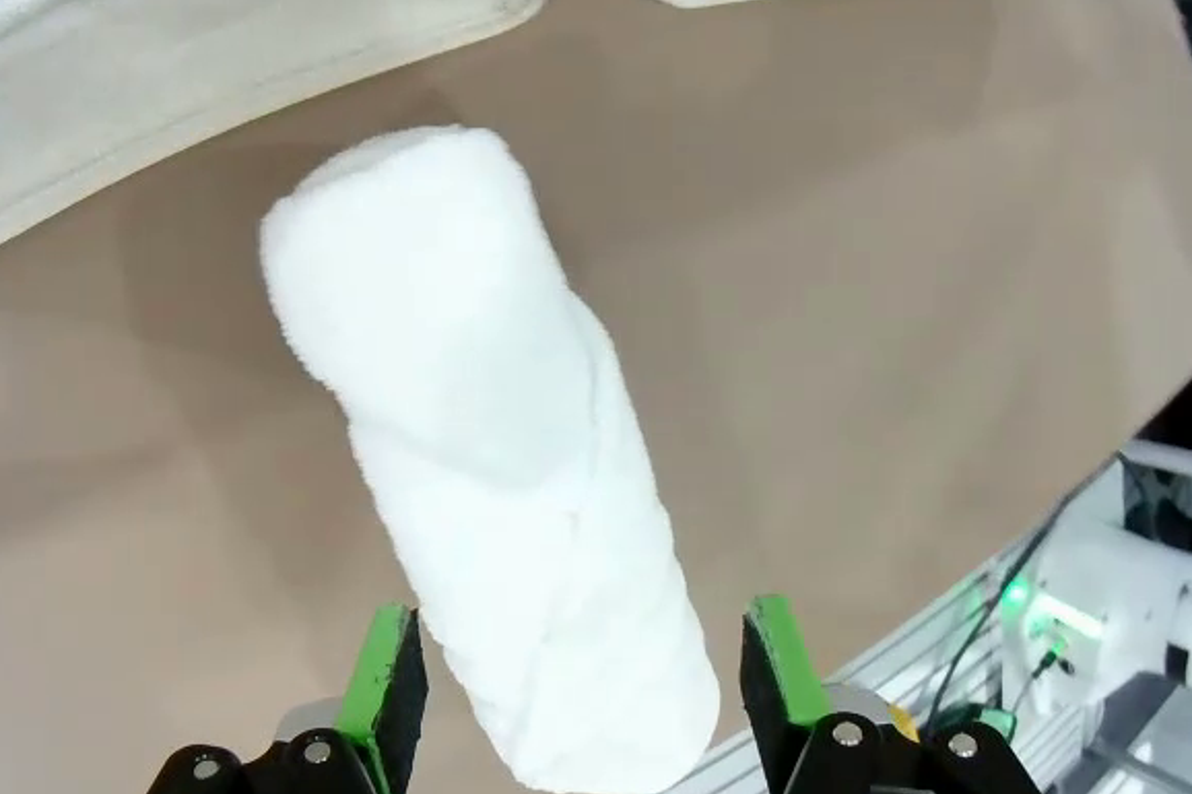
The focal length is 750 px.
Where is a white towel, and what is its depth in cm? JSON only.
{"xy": [502, 479], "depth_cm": 19.5}
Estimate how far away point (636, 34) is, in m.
0.263
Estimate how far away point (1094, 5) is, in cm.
37.4
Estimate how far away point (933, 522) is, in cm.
35.4
